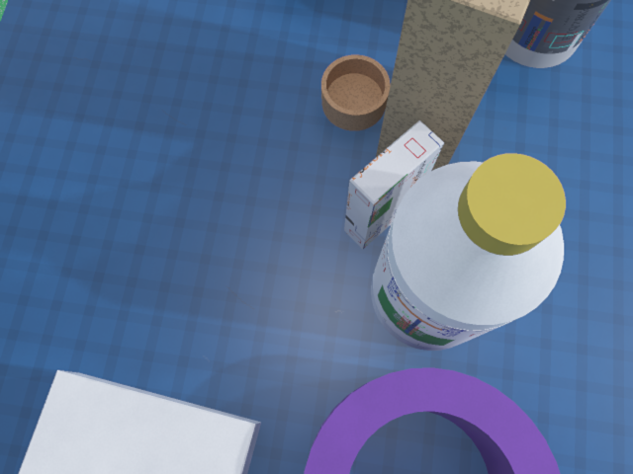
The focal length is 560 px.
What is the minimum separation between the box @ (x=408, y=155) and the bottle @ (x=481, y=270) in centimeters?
1.0 centimeters
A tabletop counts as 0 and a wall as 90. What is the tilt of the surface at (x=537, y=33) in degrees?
90 degrees
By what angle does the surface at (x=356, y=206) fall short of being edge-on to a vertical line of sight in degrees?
0 degrees
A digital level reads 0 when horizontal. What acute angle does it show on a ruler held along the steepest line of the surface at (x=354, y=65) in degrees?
90 degrees
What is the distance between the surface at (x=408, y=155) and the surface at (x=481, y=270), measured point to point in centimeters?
8.2 centimeters
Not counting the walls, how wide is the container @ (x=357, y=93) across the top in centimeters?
3.5 centimeters
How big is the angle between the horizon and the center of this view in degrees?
73 degrees
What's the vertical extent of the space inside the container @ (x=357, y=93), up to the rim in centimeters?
1.5 centimeters
